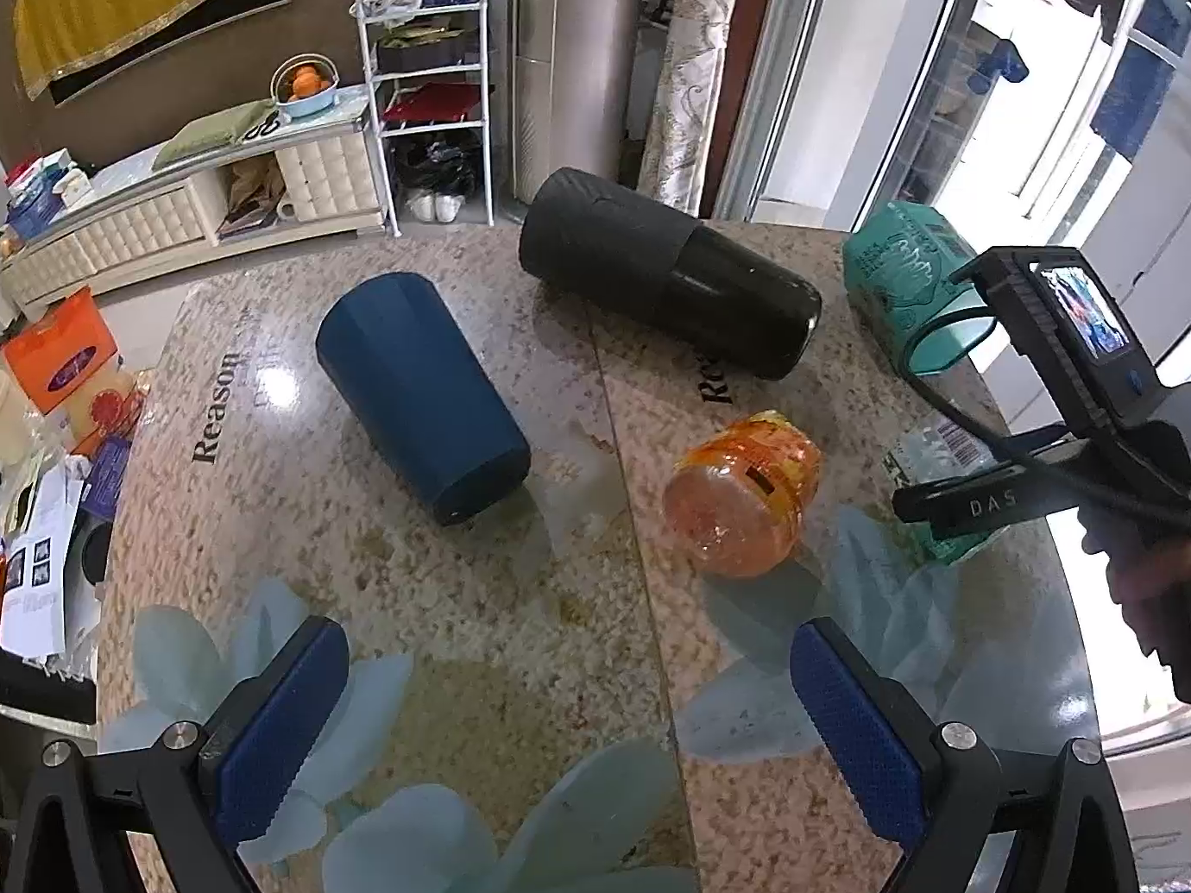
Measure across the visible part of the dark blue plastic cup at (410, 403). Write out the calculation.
True span ≈ 6.1 cm
Edges: (366, 431), (477, 362)
Apparent span = sqrt((477 - 366)^2 + (431 - 362)^2) = 131 px
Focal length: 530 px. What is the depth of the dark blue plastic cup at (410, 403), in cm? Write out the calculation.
Distance from the camera = focal length * true span / apparent span = 530 * 6.1 / 131 = 24.7 cm
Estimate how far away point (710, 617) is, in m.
0.244
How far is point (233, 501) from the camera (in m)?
0.254
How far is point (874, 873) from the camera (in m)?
0.177
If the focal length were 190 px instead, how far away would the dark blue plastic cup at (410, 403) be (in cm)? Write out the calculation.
Distance from the camera = focal length * true span / apparent span = 190 * 6.1 / 131 = 8.8 cm
